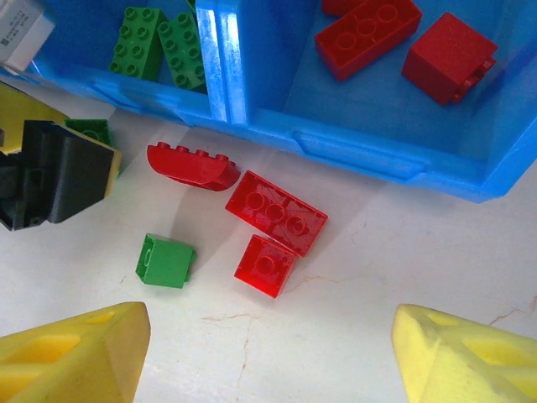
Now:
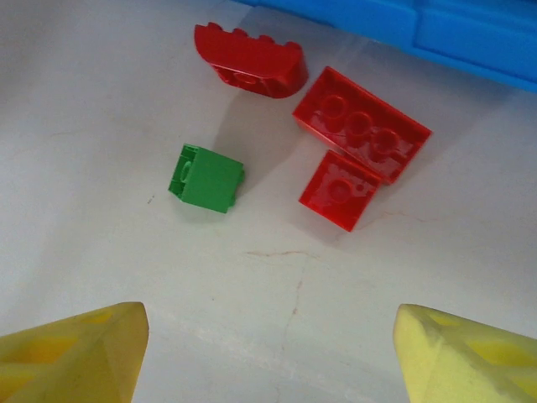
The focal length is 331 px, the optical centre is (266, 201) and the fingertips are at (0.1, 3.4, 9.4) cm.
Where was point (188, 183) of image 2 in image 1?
[148, 267]
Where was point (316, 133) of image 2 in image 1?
[244, 221]
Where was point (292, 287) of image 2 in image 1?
[240, 345]
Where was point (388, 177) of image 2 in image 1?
[300, 252]
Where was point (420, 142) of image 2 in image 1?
[321, 223]
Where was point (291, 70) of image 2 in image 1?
[222, 174]
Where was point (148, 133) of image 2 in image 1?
[119, 224]
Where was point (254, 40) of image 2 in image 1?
[193, 154]
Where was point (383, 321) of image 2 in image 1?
[315, 367]
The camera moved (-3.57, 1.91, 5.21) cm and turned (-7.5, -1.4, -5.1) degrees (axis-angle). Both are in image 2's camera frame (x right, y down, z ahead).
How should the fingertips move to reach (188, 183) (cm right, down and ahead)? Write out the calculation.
Match in image 1: (148, 267)
Lens distortion: small
Without the rotation = (148, 267) rotated by (7.5, 1.4, 5.1) degrees = (155, 212)
Parallax in x = 155 - 188 = -33 px
Pixels from centre = 155 - 266 = -111 px
Depth = (focal length * move right - pixels from centre * move ahead) / parallax = (331 * (-3.57) - (-111) * 5.21) / (-33) = (-1181.67 - (-578.31)) / (-33) = -603.36 / (-33) = 18.3 cm
Right of the camera = (x - centre x) * depth / focal length = (188 - 266) * 18.3 / 331 = -4.3 cm
Down from the camera = (y - centre y) * depth / focal length = (183 - 201) * 18.3 / 331 = -1.0 cm
From the fingertips = (right, down, depth) - fingertips = (-4.3, -1.0, 18.3) - (0.1, 3.4, 9.4) = (-4.4, -4.4, 8.9) cm
Between the fingers? no
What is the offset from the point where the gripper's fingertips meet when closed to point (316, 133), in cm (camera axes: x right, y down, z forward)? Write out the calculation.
Match in image 1: (244, 221)
Lens distortion: small
Without the rotation = (244, 221) rotated by (7.5, 1.4, 5.1) degrees = (252, 176)
Parallax in x = 252 - 316 = -64 px
Pixels from centre = 252 - 266 = -14 px
Depth = (focal length * move right - pixels from centre * move ahead) / parallax = (331 * (-3.57) - (-14) * 5.21) / (-64) = (-1181.67 - (-72.94)) / (-64) = -1108.73 / (-64) = 17.3 cm
Right of the camera = (x - centre x) * depth / focal length = (316 - 266) * 17.3 / 331 = 2.6 cm
Down from the camera = (y - centre y) * depth / focal length = (133 - 201) * 17.3 / 331 = -3.6 cm
From the fingertips = (right, down, depth) - fingertips = (2.6, -3.6, 17.3) - (0.1, 3.4, 9.4) = (2.5, -7.0, 7.9) cm
Between the fingers? no
